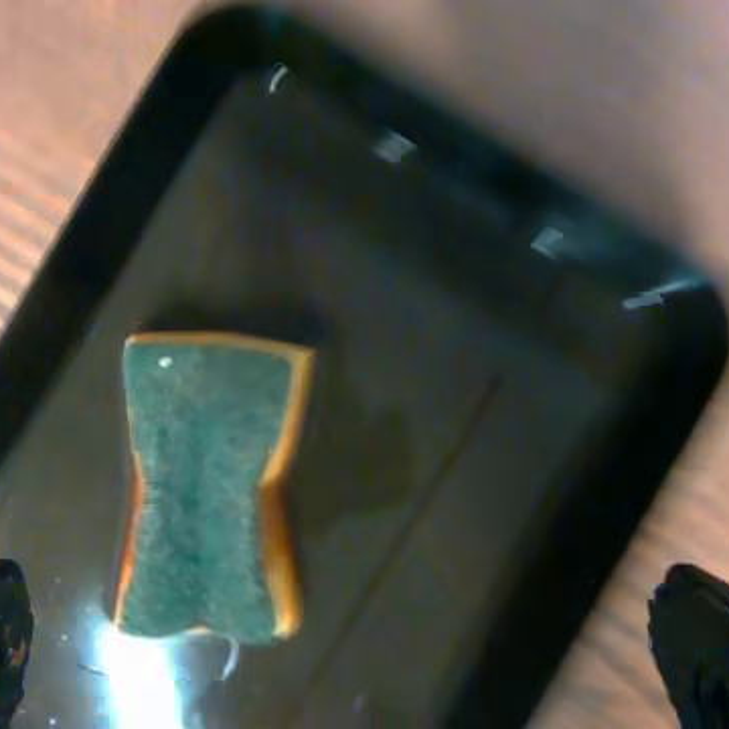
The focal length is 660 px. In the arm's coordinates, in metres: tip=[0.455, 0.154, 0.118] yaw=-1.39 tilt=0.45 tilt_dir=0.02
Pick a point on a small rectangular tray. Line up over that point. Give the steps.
Small rectangular tray: at (539, 406)
Going straight down, the gripper lands at: (308, 462)
Gap right in the picture ≈ 0.079 m
Gap up in the picture ≈ 0.019 m
Picture right, in the arm's axes = (cos(yaw), sin(yaw)) = (cos(-1.39), sin(-1.39)) = (0.180, -0.984)
Picture up, in the arm's axes = (-sin(yaw), cos(yaw)) = (0.984, 0.180)
Move = gap right × picture right + gap up × picture up = 0.079 × (0.180, -0.984) + 0.019 × (0.984, 0.180) = (0.033, -0.074) m
New position = tip + move = (0.455, 0.154) + (0.033, -0.074) = (0.488, 0.080) m
Length of the move = √(0.033² + (-0.074)²) = 0.081 m
Lined up already (within 0.02 m)? 0.081 ≥ 0.02, so no
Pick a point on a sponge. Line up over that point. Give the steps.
Sponge: at (211, 487)
Going straight down, the gripper lands at: (308, 462)
Gap right in the picture ≈ -0.029 m
Gap up in the picture ≈ -0.003 m
Picture right, in the arm's axes = (cos(yaw), sin(yaw)) = (cos(-1.39), sin(-1.39)) = (0.180, -0.984)
Picture up, in the arm's axes = (-sin(yaw), cos(yaw)) = (0.984, 0.180)
Move = gap right × picture right + gap up × picture up = -0.029 × (0.180, -0.984) + (-0.003) × (0.984, 0.180) = (-0.008, 0.028) m
New position = tip + move = (0.455, 0.154) + (-0.008, 0.028) = (0.447, 0.182) m
Length of the move = √((-0.008)² + 0.028²) = 0.029 m
Lined up already (within 0.02 m)? 0.029 ≥ 0.02, so no
